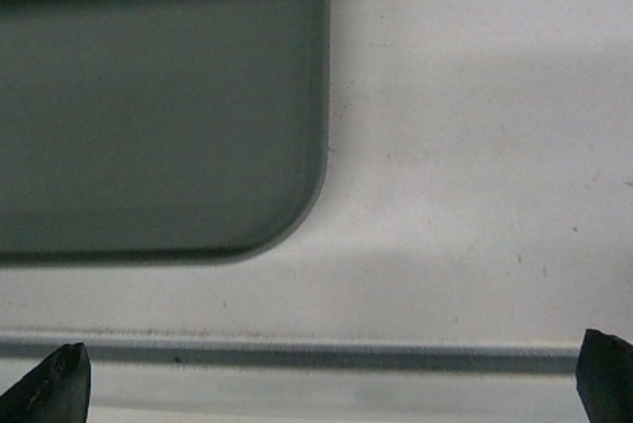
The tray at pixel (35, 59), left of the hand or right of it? left
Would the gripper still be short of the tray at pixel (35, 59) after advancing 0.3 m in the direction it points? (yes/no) no
